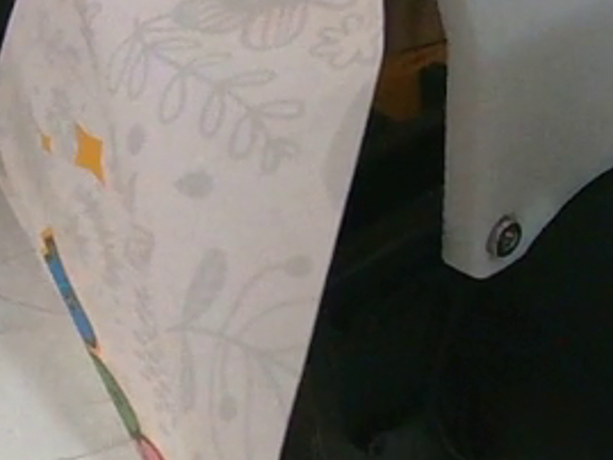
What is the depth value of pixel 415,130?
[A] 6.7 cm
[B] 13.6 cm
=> B
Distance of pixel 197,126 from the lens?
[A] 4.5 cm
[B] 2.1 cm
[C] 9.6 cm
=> C
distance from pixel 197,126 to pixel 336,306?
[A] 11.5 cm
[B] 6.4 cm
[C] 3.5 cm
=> C
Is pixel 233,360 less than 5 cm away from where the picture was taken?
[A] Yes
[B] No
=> B
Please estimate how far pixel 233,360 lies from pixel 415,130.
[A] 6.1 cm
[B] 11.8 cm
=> A
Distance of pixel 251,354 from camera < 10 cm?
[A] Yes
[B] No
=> A
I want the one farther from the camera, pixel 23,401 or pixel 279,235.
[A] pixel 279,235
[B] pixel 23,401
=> B
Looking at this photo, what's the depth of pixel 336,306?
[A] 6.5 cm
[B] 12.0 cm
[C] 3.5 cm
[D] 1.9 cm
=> B
